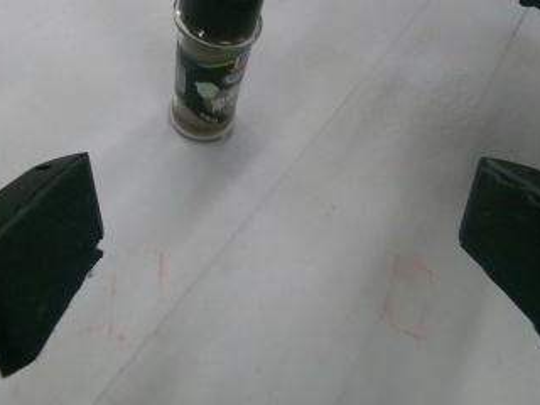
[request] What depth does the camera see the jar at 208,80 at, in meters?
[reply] Around 0.186 meters
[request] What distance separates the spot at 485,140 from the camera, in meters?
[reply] Around 0.303 meters
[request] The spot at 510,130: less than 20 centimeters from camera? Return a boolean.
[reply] False
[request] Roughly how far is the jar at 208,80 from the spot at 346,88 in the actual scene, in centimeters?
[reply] Around 14.1 centimeters
